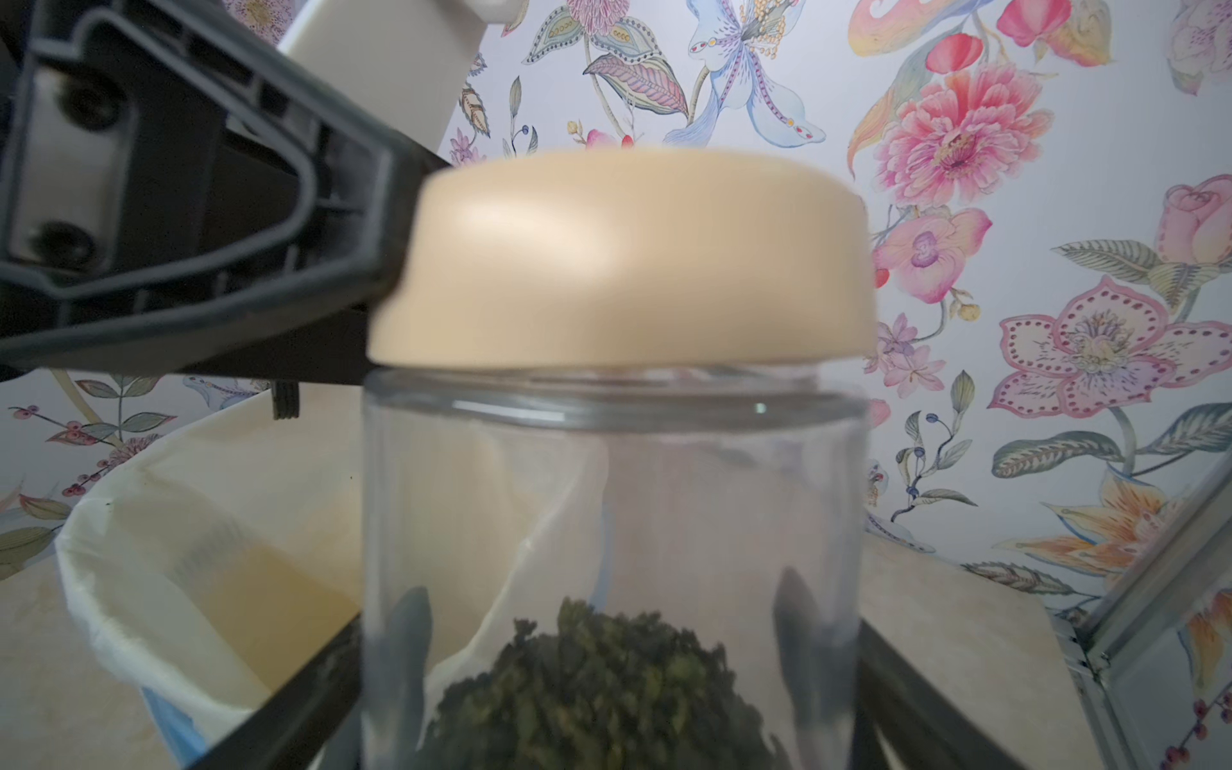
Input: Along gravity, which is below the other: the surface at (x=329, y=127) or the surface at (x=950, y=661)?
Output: surface at (x=950, y=661)
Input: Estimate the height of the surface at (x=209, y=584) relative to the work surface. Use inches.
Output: 8.0
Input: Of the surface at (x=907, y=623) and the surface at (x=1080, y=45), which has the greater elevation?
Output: surface at (x=1080, y=45)
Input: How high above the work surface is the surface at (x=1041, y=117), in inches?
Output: 19.2
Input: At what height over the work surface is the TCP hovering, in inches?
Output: 15.1
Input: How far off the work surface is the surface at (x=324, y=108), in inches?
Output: 18.6
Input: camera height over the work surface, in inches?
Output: 18.6
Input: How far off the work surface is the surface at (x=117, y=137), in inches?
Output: 18.4
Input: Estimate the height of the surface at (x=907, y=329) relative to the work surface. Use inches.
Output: 11.1
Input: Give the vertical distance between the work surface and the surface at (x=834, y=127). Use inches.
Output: 18.7
